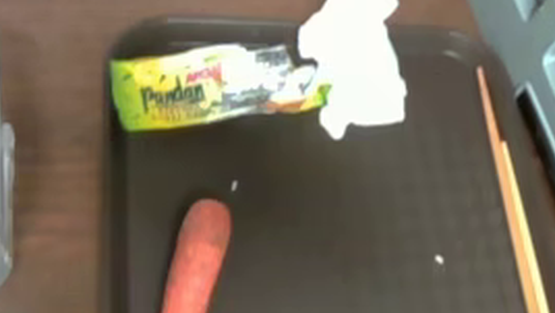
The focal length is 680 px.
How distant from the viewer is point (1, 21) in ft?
1.64

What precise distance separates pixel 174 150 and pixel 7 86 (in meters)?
0.11

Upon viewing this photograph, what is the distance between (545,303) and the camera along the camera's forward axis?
1.452 feet

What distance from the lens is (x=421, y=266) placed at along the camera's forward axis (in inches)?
17.62

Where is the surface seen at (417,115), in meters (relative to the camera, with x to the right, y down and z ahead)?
(0.107, -0.032, 0.504)

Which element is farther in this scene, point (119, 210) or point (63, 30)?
point (63, 30)

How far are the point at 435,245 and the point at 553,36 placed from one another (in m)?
0.17

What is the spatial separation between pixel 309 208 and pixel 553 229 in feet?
0.60

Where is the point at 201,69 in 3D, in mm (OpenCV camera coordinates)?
(-49, -59, 480)

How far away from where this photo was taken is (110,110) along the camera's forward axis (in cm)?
47.4

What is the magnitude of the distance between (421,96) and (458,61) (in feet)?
0.17

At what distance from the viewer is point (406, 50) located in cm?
53.0

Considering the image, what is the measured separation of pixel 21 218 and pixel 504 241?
0.31 m

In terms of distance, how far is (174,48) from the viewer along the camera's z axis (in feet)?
1.63

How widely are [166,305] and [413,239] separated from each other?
167 mm

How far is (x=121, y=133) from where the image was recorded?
467 millimetres

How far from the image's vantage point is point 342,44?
50.2 cm

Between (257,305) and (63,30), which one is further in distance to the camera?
(63,30)

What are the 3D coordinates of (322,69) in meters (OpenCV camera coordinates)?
(0.034, -0.063, 0.495)

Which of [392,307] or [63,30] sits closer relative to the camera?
[392,307]

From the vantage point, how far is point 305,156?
476mm
